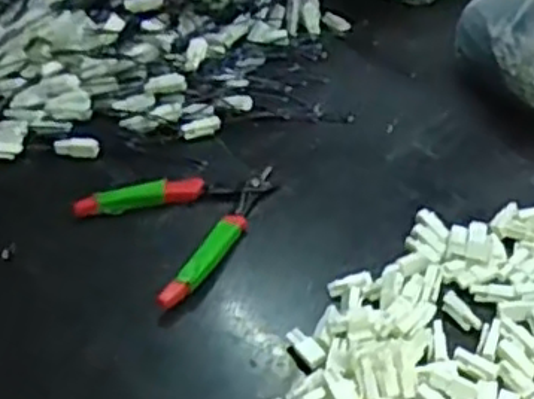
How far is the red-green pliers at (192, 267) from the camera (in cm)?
49.8
